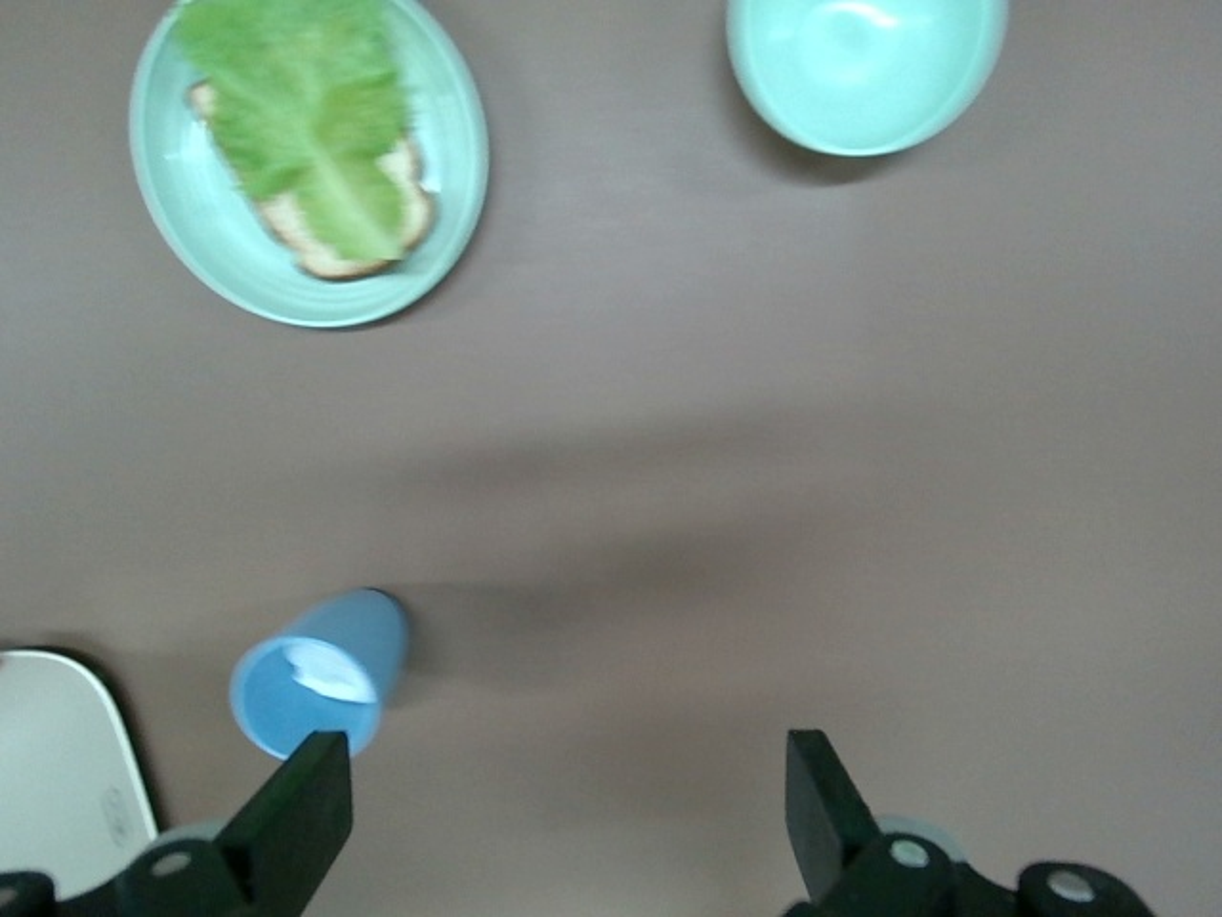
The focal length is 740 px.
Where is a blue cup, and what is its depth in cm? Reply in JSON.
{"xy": [325, 677], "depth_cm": 46.6}
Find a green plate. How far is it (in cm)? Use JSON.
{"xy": [205, 218], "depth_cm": 44.2}
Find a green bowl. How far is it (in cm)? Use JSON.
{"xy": [854, 77], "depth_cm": 42.7}
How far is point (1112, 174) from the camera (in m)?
0.448
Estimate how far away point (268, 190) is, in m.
0.425
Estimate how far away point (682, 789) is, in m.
0.543
